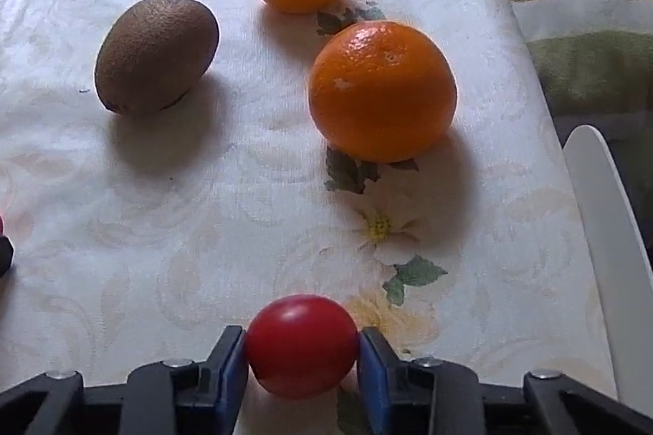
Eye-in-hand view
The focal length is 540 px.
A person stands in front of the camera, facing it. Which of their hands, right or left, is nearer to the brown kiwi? right
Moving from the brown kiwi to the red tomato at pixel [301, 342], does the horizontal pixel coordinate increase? yes
